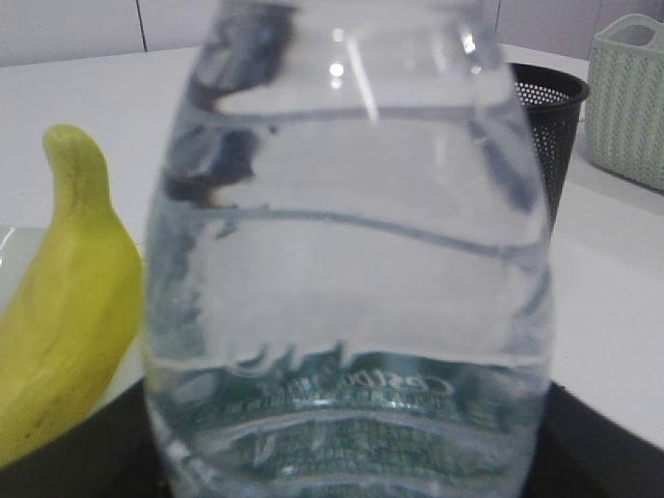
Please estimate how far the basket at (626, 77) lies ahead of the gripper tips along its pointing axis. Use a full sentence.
Only counting the approach direction, the basket at (626, 77) is forward of the fingertip plane by 26.4 centimeters.
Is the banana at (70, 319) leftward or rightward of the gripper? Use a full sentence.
Aligning the TCP with the banana at (70, 319) requires a shift to the left.
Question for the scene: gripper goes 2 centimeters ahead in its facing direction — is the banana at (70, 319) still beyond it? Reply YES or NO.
YES
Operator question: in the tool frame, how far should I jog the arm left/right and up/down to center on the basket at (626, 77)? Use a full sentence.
To center the basket at (626, 77) on the tool axis, the gripper moves 19.5 centimeters right and 4.5 centimeters up.
